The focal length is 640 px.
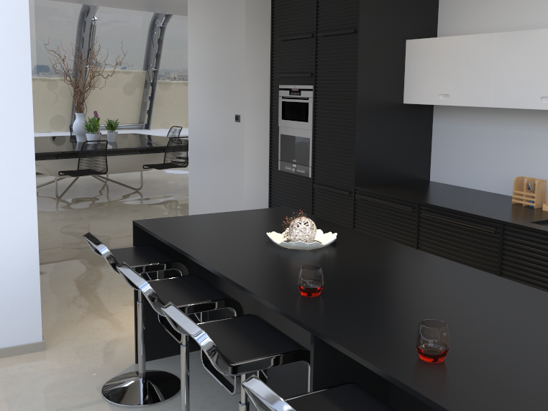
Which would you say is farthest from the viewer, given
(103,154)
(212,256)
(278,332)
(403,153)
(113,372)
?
(103,154)

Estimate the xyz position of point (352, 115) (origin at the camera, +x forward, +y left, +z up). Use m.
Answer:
(5.06, -0.62, 0.72)

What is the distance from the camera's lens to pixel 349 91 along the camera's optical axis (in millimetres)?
5062

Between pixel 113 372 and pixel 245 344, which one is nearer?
pixel 245 344

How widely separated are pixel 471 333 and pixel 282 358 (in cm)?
62

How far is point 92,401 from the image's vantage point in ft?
11.1

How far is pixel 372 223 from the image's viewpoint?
493cm

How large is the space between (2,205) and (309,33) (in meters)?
2.96

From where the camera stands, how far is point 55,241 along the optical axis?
6778 mm

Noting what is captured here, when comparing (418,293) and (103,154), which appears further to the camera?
(103,154)

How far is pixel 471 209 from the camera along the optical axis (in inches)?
163

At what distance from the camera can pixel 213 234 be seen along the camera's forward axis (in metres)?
3.35

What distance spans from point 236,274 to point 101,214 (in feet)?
19.4

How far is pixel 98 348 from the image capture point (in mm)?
4050

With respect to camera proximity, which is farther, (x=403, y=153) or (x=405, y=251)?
(x=403, y=153)

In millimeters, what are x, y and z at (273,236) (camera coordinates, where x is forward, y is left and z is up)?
(3221, 1, -157)

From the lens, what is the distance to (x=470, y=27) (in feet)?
16.2

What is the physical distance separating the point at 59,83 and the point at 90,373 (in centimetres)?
923

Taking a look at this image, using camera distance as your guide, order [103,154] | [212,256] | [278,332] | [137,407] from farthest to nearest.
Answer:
[103,154] → [137,407] → [212,256] → [278,332]

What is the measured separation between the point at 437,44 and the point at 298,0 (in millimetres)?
1450

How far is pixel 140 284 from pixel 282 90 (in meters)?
3.72

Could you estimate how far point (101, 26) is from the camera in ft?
39.2

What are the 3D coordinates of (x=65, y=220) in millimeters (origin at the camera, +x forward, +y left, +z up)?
(7773, 2491, -181)
